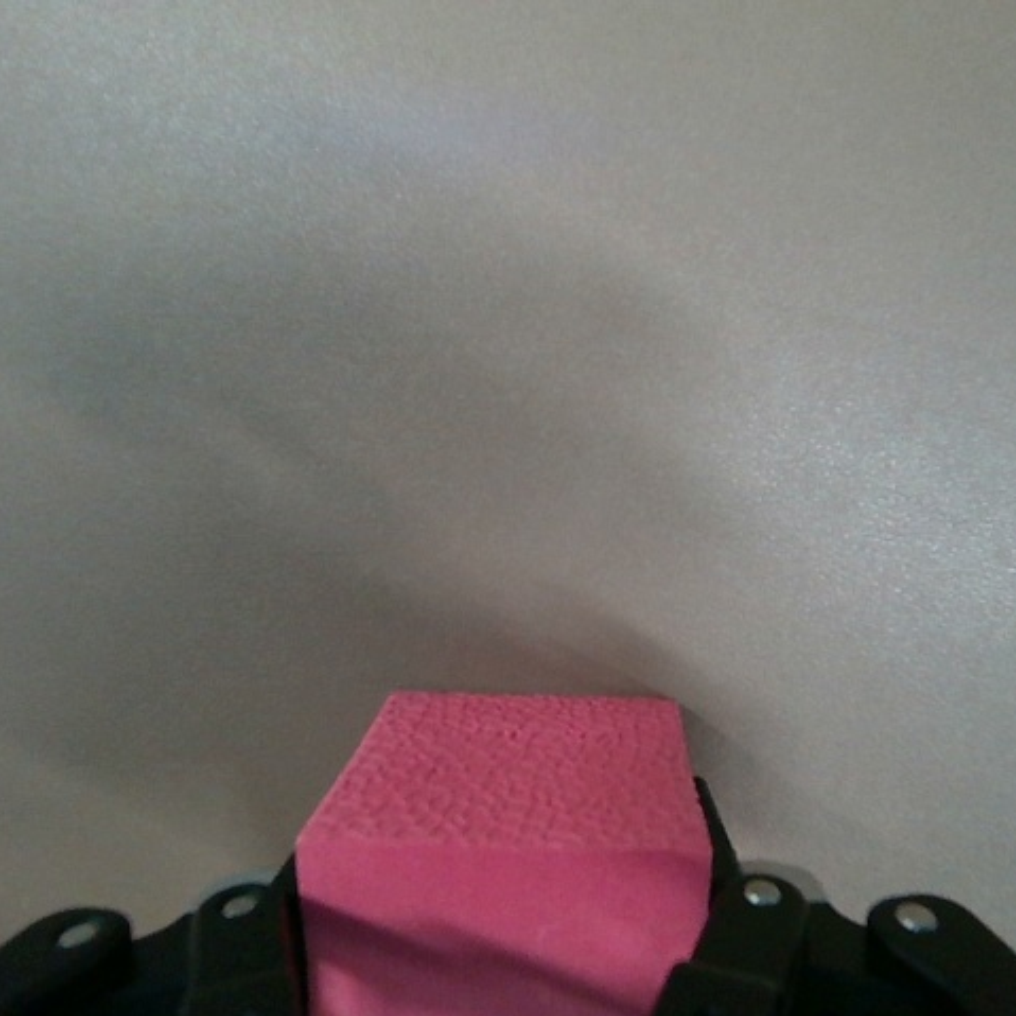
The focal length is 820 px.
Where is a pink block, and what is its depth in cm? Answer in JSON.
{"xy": [503, 853], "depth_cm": 11.3}
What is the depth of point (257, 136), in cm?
15.8
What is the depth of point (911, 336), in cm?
15.7
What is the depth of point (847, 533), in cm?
16.2
